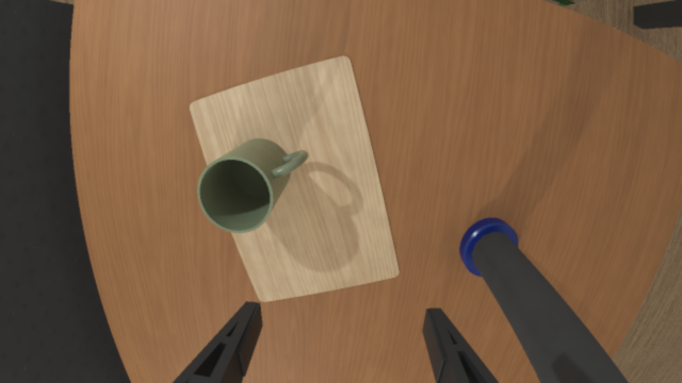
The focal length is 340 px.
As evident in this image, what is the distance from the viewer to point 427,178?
1.470 feet

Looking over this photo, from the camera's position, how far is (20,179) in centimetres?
44.3

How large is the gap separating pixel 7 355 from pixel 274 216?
61.6 centimetres

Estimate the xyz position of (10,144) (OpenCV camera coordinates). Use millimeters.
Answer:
(-598, -86, 406)

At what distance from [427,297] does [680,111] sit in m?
0.597

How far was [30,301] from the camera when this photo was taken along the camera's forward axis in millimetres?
460

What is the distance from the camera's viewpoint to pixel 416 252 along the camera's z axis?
48.3 centimetres

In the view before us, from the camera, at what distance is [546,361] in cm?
22.8

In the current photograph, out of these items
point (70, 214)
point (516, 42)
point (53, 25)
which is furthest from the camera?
point (70, 214)

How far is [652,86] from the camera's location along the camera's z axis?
38.9cm

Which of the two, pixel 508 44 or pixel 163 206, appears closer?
pixel 508 44

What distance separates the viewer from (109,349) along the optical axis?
73.0cm

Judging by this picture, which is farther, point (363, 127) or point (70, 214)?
point (70, 214)

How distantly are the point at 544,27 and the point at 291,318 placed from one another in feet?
1.918

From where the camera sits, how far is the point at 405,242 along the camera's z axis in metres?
0.477

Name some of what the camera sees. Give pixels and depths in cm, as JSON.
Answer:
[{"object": "mug", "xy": [243, 186], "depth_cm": 45.0}]

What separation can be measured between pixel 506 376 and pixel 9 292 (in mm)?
995

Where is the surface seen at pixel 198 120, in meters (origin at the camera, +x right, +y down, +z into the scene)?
(-0.192, -0.095, 0.426)
